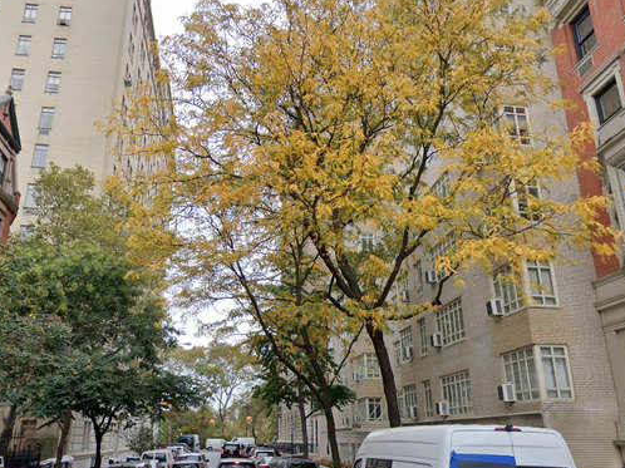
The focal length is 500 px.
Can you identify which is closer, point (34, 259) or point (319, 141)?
point (319, 141)

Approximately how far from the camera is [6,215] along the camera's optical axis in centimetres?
2677

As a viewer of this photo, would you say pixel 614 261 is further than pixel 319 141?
Yes

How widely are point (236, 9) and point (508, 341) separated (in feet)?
46.0

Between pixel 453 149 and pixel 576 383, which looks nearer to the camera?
pixel 453 149

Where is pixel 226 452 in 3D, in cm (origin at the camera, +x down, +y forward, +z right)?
(2127, 4815, -841)

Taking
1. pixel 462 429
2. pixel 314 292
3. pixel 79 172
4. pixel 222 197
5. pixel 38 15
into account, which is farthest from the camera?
pixel 38 15

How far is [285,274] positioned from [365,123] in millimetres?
7475

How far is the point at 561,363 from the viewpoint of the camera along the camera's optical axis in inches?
652

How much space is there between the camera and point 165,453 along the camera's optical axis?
3254cm

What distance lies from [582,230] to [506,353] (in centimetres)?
837

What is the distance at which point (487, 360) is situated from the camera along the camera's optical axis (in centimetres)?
1942

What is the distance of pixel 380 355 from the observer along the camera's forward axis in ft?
40.8

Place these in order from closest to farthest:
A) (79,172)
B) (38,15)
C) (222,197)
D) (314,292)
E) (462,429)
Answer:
(462,429) → (222,197) → (314,292) → (79,172) → (38,15)

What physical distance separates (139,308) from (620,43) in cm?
1959

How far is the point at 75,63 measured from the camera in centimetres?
4155

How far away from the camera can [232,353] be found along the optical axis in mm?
18869

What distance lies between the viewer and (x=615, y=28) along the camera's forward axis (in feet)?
56.0

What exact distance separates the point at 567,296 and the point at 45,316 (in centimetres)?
1833

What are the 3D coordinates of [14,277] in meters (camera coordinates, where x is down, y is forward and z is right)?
(1.36, 15.08, -9.21)

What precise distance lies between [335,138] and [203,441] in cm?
7381

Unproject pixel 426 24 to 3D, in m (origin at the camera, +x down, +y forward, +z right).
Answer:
(-5.10, 12.48, 2.75)

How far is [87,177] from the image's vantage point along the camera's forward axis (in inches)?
1137
